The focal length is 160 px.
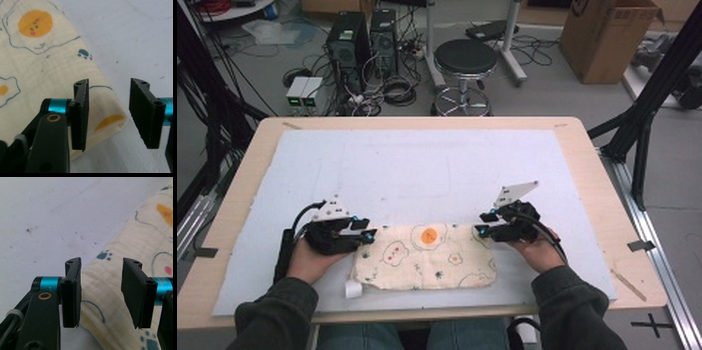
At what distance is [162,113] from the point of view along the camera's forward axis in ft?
0.23

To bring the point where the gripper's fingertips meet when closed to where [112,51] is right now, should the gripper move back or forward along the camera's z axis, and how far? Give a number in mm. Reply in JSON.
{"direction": "forward", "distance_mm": 46}

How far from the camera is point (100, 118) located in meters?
0.10

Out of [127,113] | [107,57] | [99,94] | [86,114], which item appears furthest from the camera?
[107,57]

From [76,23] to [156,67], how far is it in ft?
0.33

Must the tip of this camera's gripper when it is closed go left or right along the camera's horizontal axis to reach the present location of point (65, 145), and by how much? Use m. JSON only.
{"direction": "left", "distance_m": 0.021}

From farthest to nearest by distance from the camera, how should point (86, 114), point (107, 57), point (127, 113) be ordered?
point (107, 57)
point (127, 113)
point (86, 114)

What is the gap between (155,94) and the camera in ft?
0.44

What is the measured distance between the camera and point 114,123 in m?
0.10

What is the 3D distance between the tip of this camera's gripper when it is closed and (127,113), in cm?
3.0

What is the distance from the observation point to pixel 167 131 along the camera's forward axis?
0.10 metres

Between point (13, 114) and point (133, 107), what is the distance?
0.09 meters

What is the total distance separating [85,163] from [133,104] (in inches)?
2.26

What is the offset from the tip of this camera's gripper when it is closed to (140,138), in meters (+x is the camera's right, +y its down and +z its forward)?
(0.028, 0.034, 0.008)

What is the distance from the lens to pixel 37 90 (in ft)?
0.44

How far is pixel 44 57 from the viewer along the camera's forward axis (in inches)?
5.84

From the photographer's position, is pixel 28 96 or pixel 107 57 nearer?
pixel 28 96

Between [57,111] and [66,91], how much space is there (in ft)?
0.12

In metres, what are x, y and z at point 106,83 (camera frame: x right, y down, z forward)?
(0.014, -0.002, 0.111)

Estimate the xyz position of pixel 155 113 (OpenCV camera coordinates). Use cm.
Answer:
(3.1, 1.2, 6.9)

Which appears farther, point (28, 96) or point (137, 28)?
point (137, 28)

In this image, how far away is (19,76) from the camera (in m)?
0.15

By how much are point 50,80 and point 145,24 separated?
12.3 cm

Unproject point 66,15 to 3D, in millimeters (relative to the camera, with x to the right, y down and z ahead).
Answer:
(-23, -84, 185)

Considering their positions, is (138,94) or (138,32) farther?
(138,32)

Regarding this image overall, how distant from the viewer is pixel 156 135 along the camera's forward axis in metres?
0.07

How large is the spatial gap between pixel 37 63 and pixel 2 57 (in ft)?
0.13
